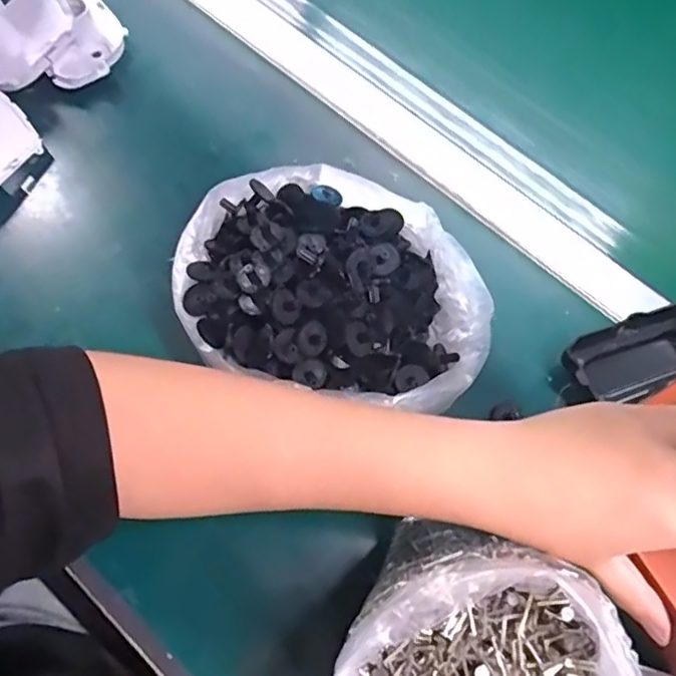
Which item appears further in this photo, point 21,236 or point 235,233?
point 21,236

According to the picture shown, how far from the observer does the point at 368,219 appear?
372 mm

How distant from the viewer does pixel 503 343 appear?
1.323 ft

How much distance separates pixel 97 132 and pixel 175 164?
68 mm

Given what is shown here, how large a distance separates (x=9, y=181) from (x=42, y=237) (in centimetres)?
4.3

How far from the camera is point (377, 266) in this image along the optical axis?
35.6cm

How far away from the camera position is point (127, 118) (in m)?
0.452

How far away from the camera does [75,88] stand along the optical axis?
17.98 inches

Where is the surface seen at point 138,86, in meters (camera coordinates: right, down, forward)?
(-0.156, -0.197, 0.464)

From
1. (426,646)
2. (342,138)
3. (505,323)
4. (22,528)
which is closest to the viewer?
(22,528)

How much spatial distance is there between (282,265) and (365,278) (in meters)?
0.050

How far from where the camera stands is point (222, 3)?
1.186 m

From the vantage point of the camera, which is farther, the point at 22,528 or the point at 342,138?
the point at 342,138

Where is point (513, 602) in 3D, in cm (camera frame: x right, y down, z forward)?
(7.6, 11.4, 25.6)

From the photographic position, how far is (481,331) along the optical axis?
36.6 centimetres

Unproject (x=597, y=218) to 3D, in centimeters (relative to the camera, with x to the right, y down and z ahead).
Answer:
(19.8, -9.1, 45.0)

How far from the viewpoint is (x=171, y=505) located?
0.270 meters

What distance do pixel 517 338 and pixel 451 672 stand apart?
0.222 m

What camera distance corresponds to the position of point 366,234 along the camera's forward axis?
14.48 inches

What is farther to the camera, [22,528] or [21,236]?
[21,236]

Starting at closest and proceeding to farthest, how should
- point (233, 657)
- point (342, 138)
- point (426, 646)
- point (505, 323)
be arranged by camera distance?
point (426, 646)
point (233, 657)
point (505, 323)
point (342, 138)

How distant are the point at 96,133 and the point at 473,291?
304 millimetres

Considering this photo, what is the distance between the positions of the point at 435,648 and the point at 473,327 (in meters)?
0.184
